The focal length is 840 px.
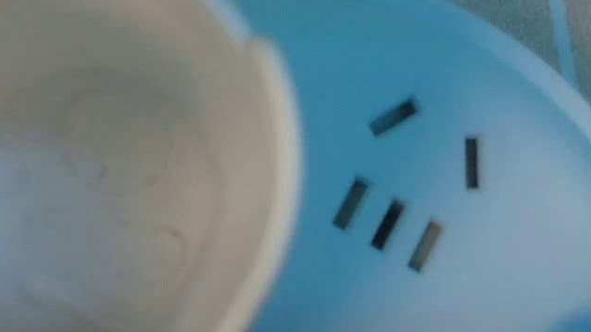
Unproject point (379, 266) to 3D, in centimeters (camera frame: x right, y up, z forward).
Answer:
(1.2, -1.4, 11.9)

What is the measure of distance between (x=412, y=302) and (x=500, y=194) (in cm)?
2.0

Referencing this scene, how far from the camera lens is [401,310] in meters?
0.12

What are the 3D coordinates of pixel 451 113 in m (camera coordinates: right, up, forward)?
(0.022, 0.007, 0.122)

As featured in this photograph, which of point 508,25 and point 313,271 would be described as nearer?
point 313,271

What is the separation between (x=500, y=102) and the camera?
12.3cm

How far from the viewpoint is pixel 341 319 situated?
0.385ft

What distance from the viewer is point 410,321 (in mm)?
119

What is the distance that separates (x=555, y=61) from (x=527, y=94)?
37 mm

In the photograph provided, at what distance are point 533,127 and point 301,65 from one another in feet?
0.11

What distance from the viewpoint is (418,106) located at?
12.1 centimetres

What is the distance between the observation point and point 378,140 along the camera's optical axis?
0.393 feet

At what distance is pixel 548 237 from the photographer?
12.3 cm

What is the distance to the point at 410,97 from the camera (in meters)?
0.12

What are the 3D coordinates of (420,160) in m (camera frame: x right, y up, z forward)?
(0.018, 0.001, 0.121)

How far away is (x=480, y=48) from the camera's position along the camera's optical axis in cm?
12.4

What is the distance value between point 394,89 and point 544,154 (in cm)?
2.4

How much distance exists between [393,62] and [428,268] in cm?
3.0

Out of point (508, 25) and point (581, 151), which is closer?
point (581, 151)

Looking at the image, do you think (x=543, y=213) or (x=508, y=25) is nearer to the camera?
(x=543, y=213)
